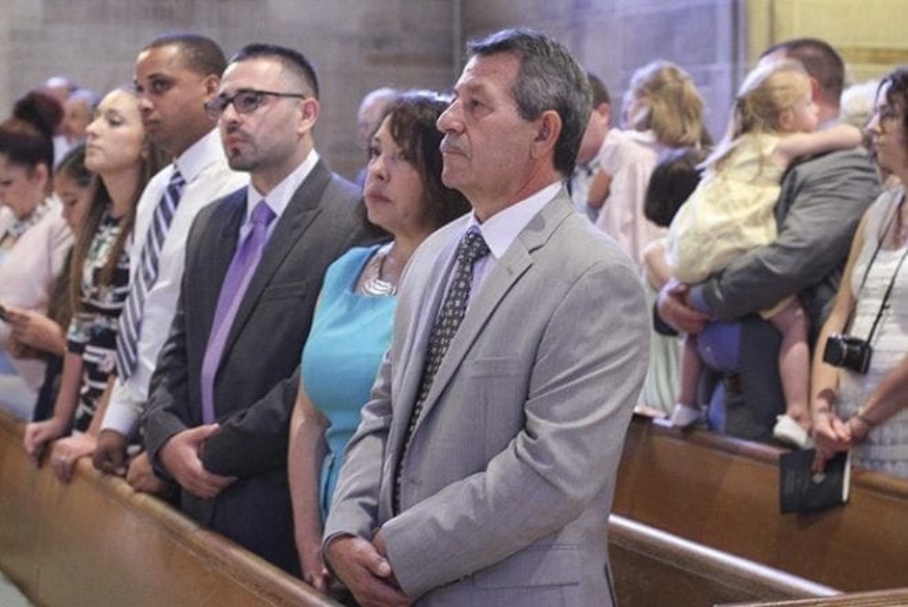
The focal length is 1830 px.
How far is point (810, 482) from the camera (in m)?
4.762
